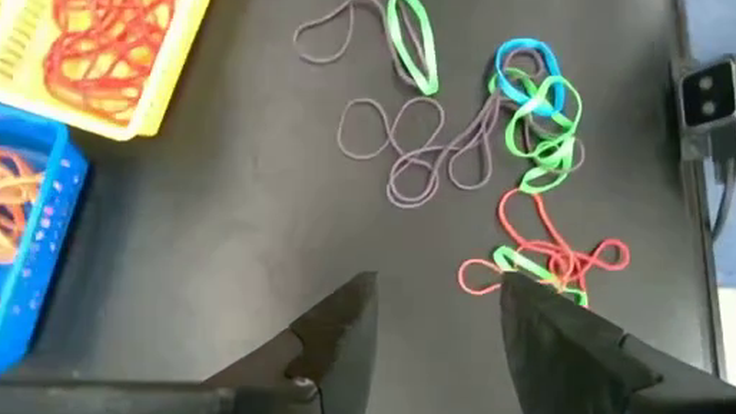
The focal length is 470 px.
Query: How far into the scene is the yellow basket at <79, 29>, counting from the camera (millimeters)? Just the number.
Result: 301
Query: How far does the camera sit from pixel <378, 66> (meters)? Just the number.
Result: 0.329
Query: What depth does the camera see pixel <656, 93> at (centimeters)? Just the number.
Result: 35.6
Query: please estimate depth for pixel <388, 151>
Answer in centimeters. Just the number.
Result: 32.4
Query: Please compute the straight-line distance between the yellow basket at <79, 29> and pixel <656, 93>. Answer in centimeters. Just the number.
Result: 41.6
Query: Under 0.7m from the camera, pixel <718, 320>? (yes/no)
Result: Yes
